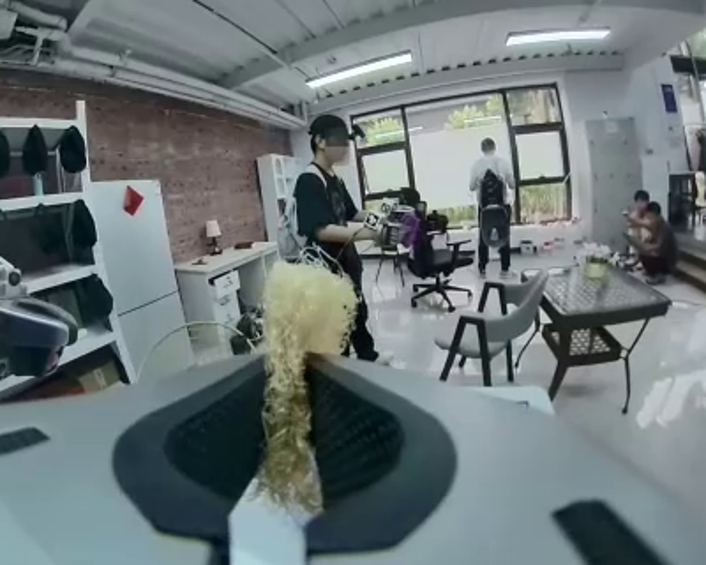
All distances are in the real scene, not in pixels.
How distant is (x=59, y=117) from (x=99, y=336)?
65.24 inches

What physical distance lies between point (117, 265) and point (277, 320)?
1.786m

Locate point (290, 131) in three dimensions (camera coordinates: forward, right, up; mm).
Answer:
(4003, -1006, 2587)

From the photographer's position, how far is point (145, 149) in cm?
171.3

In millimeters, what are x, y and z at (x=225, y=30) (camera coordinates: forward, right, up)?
(1480, -1020, 2175)

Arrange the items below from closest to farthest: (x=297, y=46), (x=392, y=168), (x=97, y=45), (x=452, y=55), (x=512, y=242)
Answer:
(x=97, y=45)
(x=297, y=46)
(x=452, y=55)
(x=512, y=242)
(x=392, y=168)

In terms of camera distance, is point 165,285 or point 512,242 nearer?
point 165,285

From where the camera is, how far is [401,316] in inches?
103.53

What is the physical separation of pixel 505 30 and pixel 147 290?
173.57 inches

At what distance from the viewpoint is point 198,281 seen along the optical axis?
6.864ft

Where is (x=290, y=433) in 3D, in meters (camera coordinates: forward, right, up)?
(0.099, -0.022, -0.059)

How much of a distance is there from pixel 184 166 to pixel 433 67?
3.680 meters

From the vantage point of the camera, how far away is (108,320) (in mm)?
1196

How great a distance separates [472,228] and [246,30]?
13.341 feet

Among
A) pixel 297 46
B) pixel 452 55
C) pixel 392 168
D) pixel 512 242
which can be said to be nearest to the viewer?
pixel 297 46

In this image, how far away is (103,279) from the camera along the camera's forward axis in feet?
3.609

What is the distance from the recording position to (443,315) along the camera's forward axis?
8.423ft

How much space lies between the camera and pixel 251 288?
2.862 m

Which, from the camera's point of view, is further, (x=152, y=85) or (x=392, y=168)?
(x=392, y=168)

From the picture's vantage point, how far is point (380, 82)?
3444 mm

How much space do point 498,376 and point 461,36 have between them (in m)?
3.409

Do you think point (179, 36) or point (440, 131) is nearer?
point (179, 36)

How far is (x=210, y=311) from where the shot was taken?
2157mm
